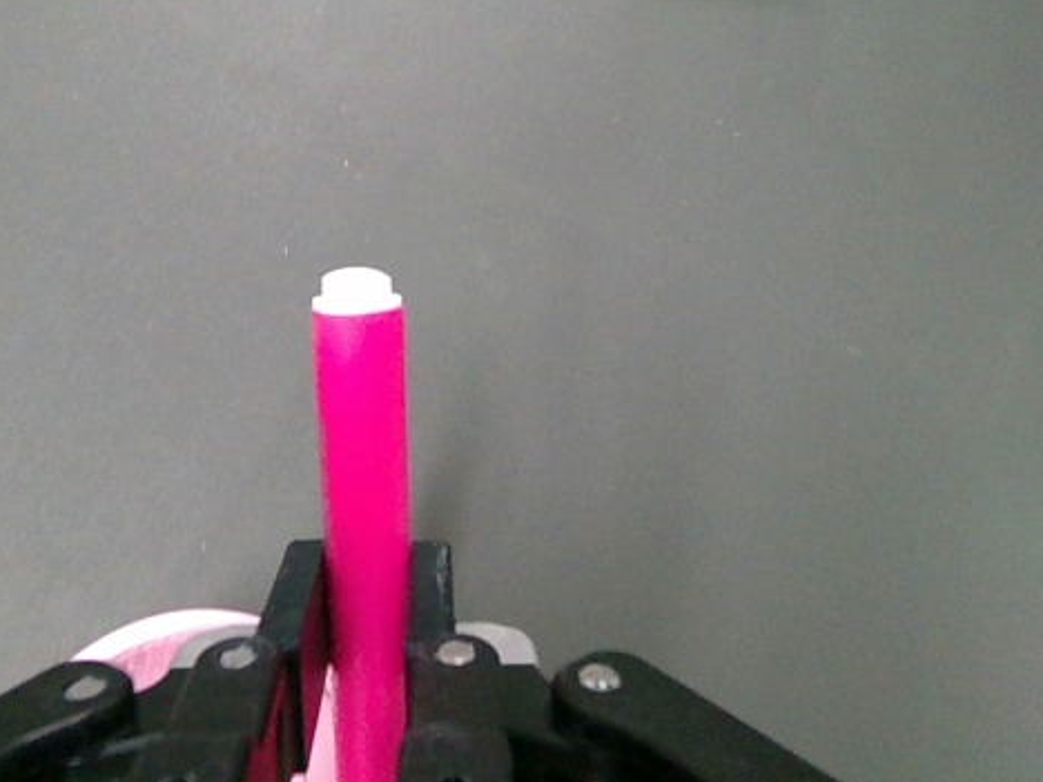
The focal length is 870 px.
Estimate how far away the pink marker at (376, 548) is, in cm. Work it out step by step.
Actual size ≈ 1.4 cm
Opposite edges: (325, 549), (408, 548)
Size in pixels = √((408 − 325)² + (549 − 548)²) = 83 px
Distance from the camera = focal length × actual size ÷ size in pixels = 870 × 1.4 ÷ 83 = 14.7 cm
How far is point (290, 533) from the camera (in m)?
0.310
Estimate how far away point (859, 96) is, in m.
0.475
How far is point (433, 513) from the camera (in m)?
0.326
